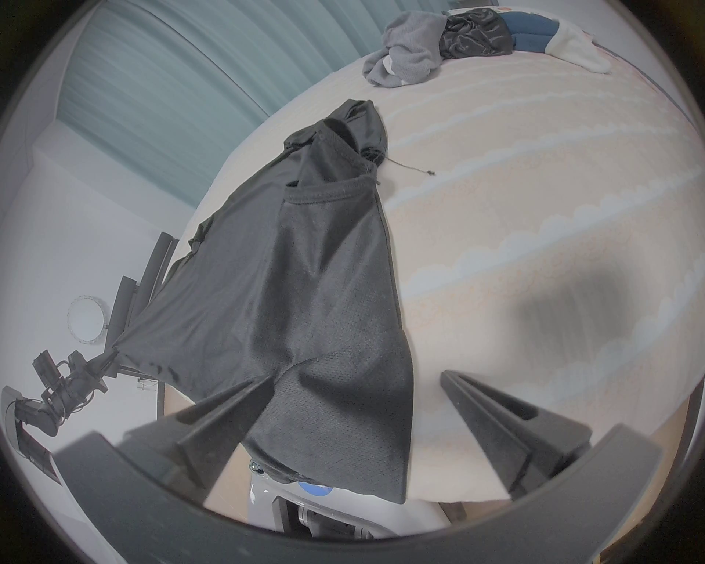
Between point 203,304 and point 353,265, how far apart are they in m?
0.278

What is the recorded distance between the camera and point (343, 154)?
131 millimetres

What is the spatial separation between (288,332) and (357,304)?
59 millimetres

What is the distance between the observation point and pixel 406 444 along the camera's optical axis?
0.079m

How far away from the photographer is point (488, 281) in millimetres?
89

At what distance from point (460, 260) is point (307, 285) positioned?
108 millimetres

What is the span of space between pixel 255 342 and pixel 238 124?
1.835 metres

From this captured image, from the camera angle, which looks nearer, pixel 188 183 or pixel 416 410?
pixel 416 410

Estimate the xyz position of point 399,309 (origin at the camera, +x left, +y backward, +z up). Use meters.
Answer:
(-0.028, -0.110, -0.016)

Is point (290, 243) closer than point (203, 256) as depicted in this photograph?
Yes

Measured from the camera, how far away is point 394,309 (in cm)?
10.9

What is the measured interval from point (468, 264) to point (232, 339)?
0.747ft

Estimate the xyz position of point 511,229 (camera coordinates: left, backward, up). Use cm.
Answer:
(-9.4, -8.9, 3.1)

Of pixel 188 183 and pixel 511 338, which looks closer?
pixel 511 338

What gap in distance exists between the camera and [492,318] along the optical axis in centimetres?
8.2

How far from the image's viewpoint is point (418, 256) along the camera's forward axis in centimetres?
11.6

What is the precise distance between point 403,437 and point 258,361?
0.106m

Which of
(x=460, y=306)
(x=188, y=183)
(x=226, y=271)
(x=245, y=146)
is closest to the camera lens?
(x=460, y=306)

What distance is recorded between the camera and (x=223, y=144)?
1244 millimetres

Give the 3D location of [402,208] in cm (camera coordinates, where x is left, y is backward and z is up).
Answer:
(-3.8, -13.4, 5.6)

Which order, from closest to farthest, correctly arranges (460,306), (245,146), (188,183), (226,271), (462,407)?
(462,407)
(460,306)
(226,271)
(245,146)
(188,183)

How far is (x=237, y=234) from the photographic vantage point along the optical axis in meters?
0.275

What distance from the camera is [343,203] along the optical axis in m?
0.137
